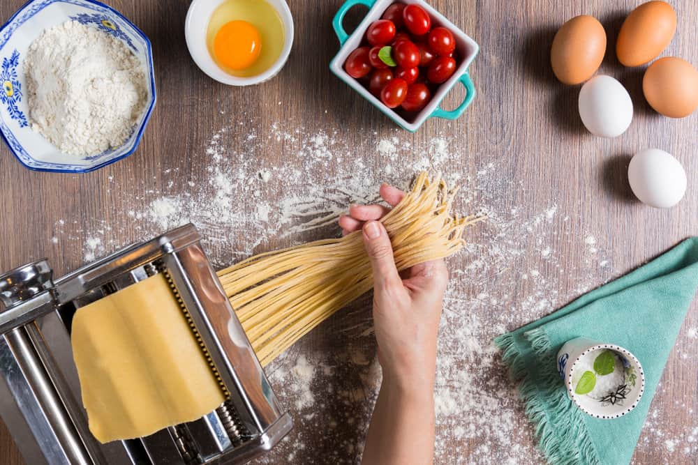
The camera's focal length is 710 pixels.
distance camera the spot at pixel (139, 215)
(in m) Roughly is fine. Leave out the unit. 0.65
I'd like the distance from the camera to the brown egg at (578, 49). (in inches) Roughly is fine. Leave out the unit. 24
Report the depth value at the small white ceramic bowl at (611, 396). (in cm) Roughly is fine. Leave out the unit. 61
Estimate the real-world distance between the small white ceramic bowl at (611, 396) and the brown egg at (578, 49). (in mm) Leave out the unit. 301
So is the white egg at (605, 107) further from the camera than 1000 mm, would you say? No.
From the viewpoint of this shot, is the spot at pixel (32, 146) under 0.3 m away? No.
